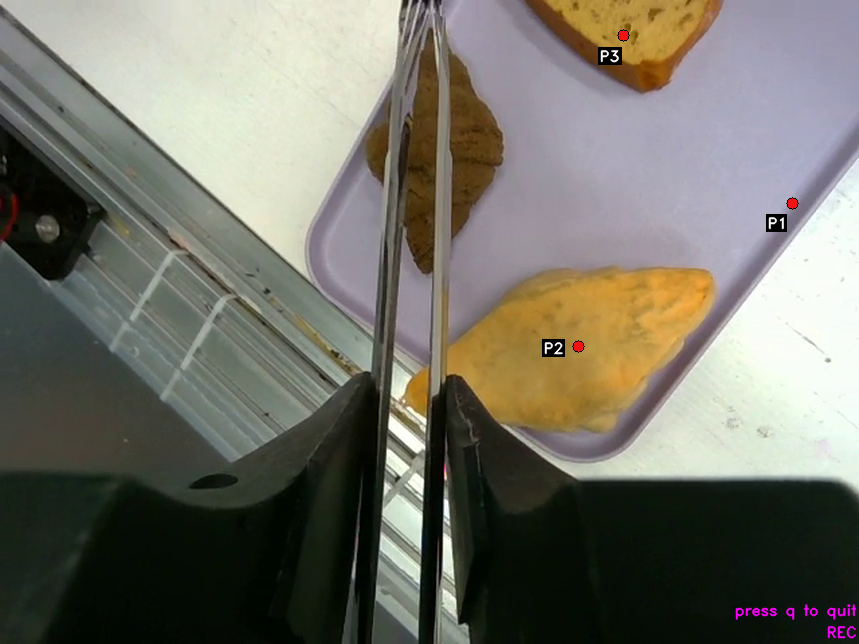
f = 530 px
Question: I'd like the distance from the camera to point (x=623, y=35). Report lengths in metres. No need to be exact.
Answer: ~0.25 meters

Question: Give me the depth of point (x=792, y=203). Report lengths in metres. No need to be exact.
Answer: ~0.26 meters

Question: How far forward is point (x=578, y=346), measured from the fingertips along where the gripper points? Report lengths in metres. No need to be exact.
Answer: ~0.07 meters

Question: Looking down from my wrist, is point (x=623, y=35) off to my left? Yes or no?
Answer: no

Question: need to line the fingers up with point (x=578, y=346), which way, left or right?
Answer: right

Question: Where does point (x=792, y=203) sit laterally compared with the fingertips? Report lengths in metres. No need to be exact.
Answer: 0.19 meters right

